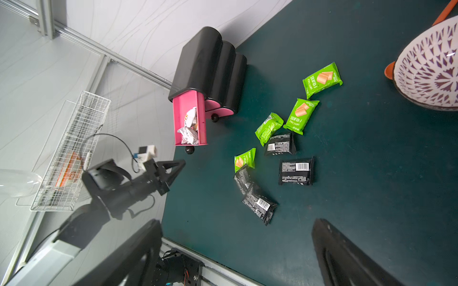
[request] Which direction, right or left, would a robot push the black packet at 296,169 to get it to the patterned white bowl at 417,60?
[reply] right
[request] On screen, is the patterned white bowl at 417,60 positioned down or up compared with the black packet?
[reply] up
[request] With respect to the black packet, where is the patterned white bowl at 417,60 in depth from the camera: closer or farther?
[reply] closer
